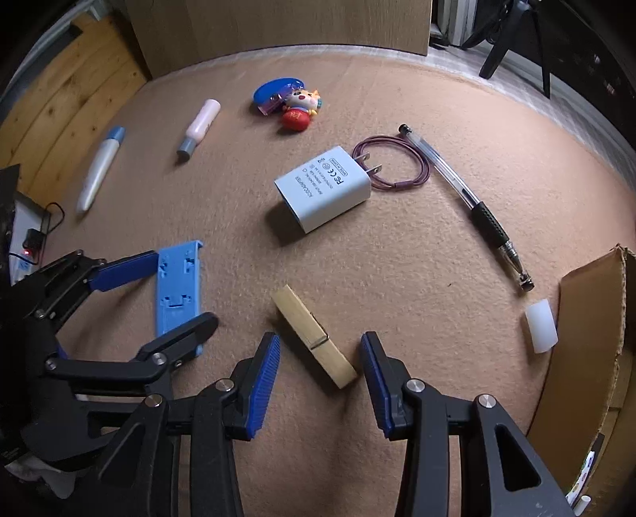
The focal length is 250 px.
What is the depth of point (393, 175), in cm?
15.0
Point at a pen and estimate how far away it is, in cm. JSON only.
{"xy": [484, 221], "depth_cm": 12.5}
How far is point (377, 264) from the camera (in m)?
0.135
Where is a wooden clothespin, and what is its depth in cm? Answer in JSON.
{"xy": [310, 331], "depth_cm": 12.1}
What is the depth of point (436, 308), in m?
0.124
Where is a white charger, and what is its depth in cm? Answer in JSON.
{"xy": [328, 185], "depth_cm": 12.8}
